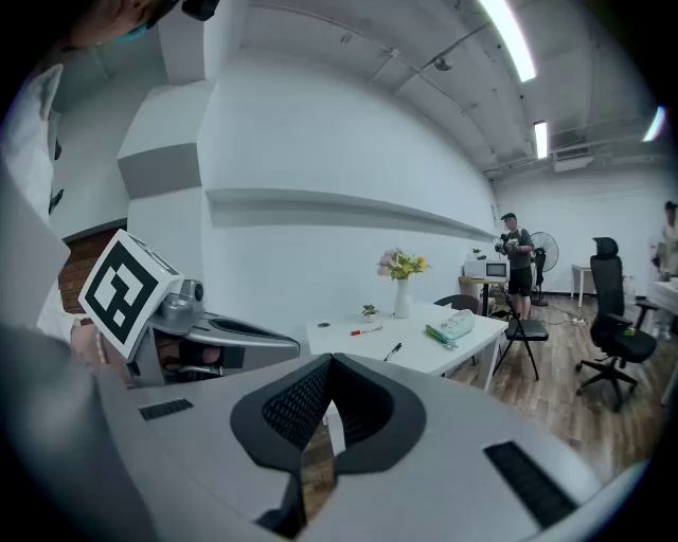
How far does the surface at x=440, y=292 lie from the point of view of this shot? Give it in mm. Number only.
1608

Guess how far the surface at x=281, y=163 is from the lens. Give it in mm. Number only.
730

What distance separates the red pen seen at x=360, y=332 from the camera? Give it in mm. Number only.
655

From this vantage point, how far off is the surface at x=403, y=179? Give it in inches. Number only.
45.3

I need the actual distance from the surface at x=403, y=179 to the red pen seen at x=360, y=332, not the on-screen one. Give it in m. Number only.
1.229

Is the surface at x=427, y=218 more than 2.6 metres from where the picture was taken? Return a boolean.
false

